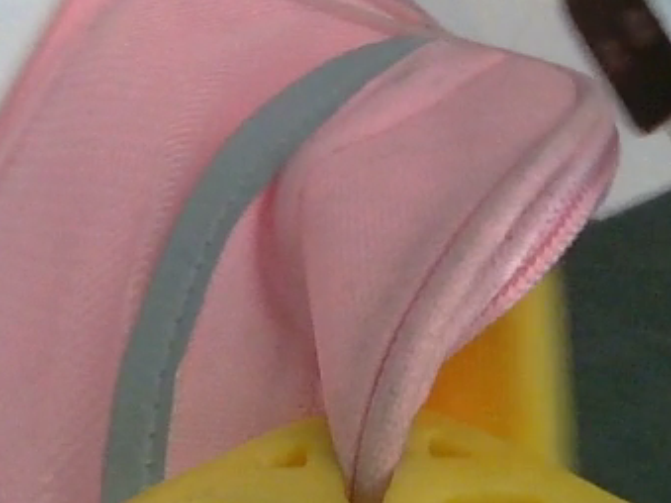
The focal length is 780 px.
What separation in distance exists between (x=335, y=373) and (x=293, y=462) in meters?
0.010

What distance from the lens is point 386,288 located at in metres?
0.087

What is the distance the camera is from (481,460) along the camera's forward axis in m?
0.080

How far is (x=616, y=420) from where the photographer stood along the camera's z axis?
0.103 metres

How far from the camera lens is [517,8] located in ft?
1.523

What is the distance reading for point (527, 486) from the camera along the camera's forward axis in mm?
74

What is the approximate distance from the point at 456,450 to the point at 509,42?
408 millimetres

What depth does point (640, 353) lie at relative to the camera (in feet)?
0.334

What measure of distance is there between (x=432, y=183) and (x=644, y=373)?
0.123 ft

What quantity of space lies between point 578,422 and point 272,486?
0.047 metres

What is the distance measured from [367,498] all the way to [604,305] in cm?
4.7

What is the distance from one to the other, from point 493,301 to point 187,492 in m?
0.038

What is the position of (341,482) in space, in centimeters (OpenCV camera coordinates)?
(0.1, 2.2, 7.6)

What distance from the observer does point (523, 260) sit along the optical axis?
0.089 m

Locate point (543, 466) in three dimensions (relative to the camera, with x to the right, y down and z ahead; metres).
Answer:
(0.020, 0.021, 0.078)

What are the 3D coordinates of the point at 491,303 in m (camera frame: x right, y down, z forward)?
(0.018, 0.006, 0.088)

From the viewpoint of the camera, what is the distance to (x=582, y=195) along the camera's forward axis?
0.302 ft

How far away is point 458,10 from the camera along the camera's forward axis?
434 mm
